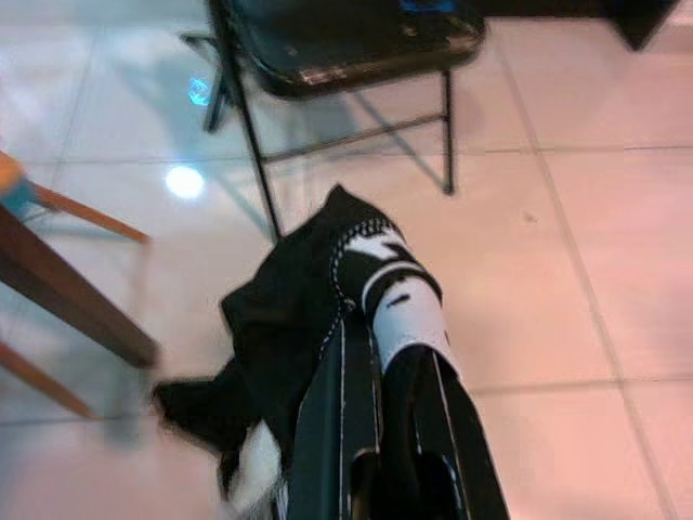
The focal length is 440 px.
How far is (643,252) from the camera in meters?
0.972

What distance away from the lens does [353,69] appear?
0.626m

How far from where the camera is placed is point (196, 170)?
3.188ft

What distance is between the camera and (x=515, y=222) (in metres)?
0.979

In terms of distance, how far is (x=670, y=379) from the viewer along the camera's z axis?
0.864m

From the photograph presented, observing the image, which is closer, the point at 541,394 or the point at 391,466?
the point at 391,466

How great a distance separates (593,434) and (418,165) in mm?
650

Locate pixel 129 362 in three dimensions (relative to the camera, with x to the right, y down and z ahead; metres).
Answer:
(-0.389, 0.184, 0.773)

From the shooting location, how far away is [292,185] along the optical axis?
3.220ft

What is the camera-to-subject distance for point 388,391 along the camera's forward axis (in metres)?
0.076

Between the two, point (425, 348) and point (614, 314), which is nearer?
point (425, 348)

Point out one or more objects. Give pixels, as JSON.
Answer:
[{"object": "garment", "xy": [284, 314]}]

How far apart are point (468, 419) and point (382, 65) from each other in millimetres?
639

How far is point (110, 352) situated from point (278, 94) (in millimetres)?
548

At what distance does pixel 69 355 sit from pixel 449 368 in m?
0.892

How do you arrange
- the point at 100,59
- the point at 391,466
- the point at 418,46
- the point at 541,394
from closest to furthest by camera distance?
the point at 391,466
the point at 418,46
the point at 541,394
the point at 100,59

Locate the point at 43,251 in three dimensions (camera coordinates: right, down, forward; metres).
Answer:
(-0.351, -0.006, 0.503)

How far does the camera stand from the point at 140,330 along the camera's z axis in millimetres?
764
